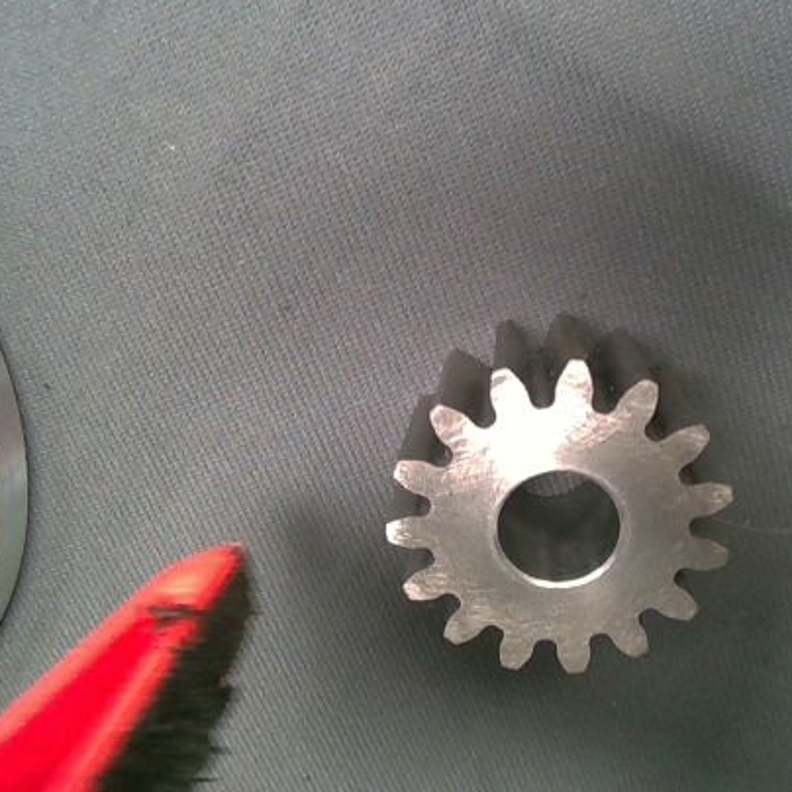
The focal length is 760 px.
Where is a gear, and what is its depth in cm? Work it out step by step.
Pixel: (565, 583)
Edges: (442, 597), (655, 415)
Size in the image = sqrt((655 - 442)**2 + (597 - 415)**2) = 280 px
Physical size ~ 3.5 cm
Depth = focal length * physical size / size in the image = 760 * 3.5 / 280 = 9.5 cm
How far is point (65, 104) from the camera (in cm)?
9.8
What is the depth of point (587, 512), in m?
0.10
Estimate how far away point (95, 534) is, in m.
0.12
